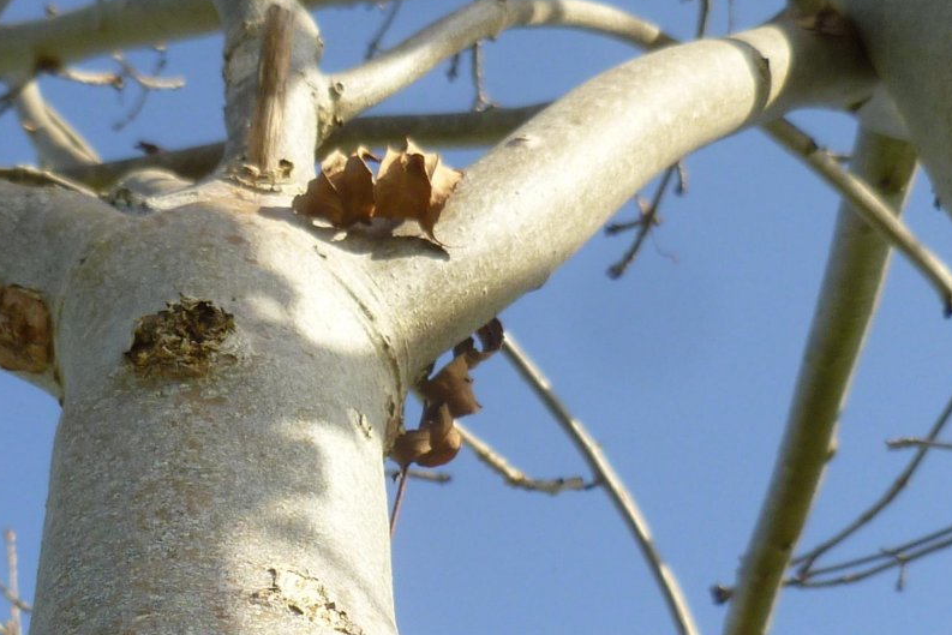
How far off is the curled dead leaf at (379, 190) from whoever took this picture in centimetres?
Roughly 136 cm.
